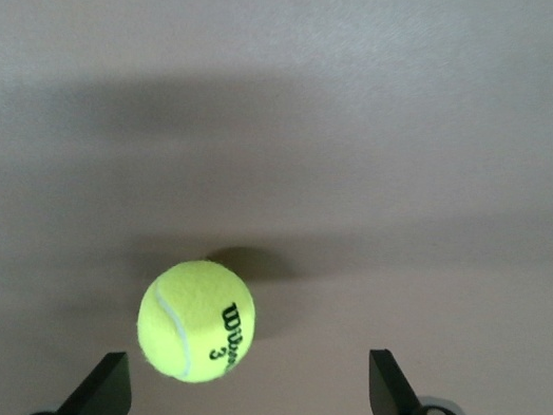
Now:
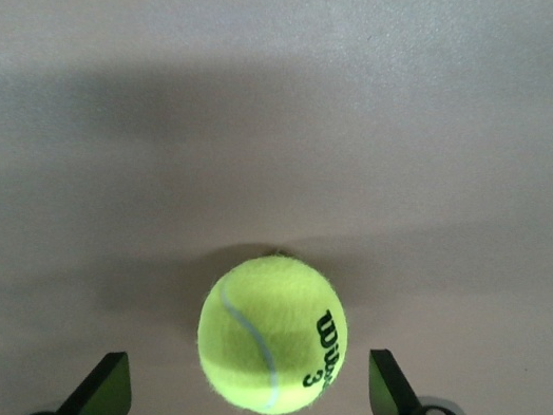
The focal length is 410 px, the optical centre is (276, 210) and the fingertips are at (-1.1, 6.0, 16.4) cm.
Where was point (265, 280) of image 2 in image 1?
[186, 278]
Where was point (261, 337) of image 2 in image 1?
[178, 321]
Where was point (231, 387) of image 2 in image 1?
[158, 358]
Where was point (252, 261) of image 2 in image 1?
[186, 263]
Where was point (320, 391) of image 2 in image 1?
[226, 364]
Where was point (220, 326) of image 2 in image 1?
[150, 313]
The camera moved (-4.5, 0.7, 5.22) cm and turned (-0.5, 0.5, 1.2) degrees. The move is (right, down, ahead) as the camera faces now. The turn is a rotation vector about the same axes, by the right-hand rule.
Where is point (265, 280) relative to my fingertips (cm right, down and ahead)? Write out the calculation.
Same point in image 1: (186, 278)
Lens distortion: small
Corrected for the turn = (186, 278) rotated by (0.5, -0.5, -1.2) degrees = (184, 276)
Shift in x = 184 - 265 = -81 px
Pixels from centre = 184 - 276 = -92 px
Depth = (focal length * move right - pixels from centre * move ahead) / shift = (410 * (-4.5) - (-92) * 5.22) / (-81) = (-1845 - (-480.24)) / (-81) = -1364.76 / (-81) = 16.8 cm
Right of the camera = (x - centre x) * depth / focal length = (265 - 276) * 16.8 / 410 = -0.5 cm
Down from the camera = (y - centre y) * depth / focal length = (280 - 210) * 16.8 / 410 = 2.9 cm
From the fingertips = (right, down, depth) - fingertips = (-0.5, 2.9, 16.8) - (-1.1, 6.0, 16.4) = (0.6, -3.1, 0.4) cm
Would the fingertips close on that exact spot? no
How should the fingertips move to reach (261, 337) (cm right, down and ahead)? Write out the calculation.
Same point in image 1: (178, 321)
Lens distortion: small
Corrected for the turn = (178, 321) rotated by (0.5, -0.5, -1.2) degrees = (177, 319)
Shift in x = 177 - 261 = -84 px
Pixels from centre = 177 - 276 = -99 px
Depth = (focal length * move right - pixels from centre * move ahead) / shift = (410 * (-4.5) - (-99) * 5.22) / (-84) = (-1845 - (-516.78)) / (-84) = -1328.22 / (-84) = 15.8 cm
Right of the camera = (x - centre x) * depth / focal length = (261 - 276) * 15.8 / 410 = -0.6 cm
Down from the camera = (y - centre y) * depth / focal length = (337 - 210) * 15.8 / 410 = 4.9 cm
From the fingertips = (right, down, depth) - fingertips = (-0.6, 4.9, 15.8) - (-1.1, 6.0, 16.4) = (0.5, -1.1, -0.6) cm
Would the fingertips close on that exact spot? maybe
